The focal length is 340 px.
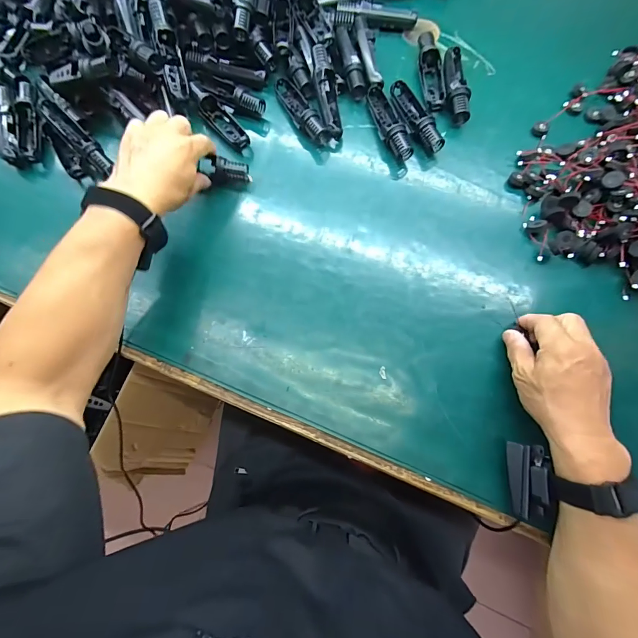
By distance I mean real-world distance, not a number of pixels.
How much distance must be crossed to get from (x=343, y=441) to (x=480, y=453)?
5.80 inches

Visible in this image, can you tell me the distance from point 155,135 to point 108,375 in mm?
497

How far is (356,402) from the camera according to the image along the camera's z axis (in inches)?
15.37

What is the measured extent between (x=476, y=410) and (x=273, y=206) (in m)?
0.36

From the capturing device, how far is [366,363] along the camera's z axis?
404mm

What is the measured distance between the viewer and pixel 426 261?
17.12 inches

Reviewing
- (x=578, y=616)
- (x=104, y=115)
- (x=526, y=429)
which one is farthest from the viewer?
(x=104, y=115)

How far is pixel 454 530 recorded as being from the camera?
0.56 metres

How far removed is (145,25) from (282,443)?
64.3cm

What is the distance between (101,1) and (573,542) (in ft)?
2.92

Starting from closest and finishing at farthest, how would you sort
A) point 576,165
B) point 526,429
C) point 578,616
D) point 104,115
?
point 578,616, point 526,429, point 576,165, point 104,115

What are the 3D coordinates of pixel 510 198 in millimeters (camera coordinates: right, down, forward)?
(253, -159, 455)

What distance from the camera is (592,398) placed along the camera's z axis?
1.027ft

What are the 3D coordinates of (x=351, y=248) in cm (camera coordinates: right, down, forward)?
(4.1, -9.1, 44.5)

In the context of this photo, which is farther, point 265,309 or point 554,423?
point 265,309

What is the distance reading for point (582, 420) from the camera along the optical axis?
308 millimetres

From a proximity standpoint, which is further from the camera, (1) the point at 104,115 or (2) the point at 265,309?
(1) the point at 104,115

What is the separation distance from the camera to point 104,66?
1.426 feet

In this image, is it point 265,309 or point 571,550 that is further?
point 265,309

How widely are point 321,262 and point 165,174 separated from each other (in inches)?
7.85

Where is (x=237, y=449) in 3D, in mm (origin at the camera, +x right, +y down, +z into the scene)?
(-137, 221, 580)

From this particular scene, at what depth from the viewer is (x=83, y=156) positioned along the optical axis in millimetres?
465

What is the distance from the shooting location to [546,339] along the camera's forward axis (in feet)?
1.12
